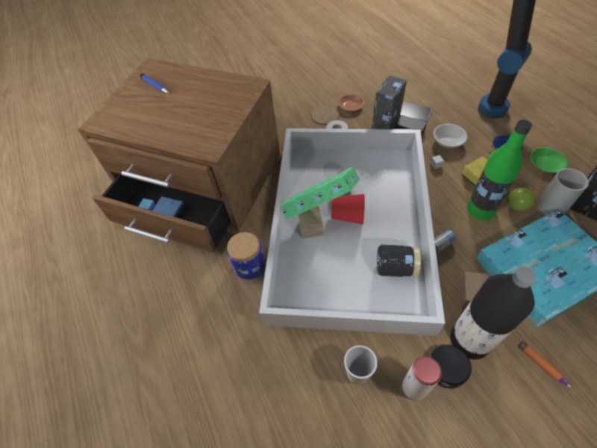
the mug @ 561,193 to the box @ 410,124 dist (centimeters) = 46.5
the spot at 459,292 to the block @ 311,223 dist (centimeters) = 39.8
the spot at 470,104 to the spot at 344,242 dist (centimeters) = 70.3
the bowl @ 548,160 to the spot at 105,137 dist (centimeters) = 122.7
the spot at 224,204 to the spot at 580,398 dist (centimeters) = 90.0
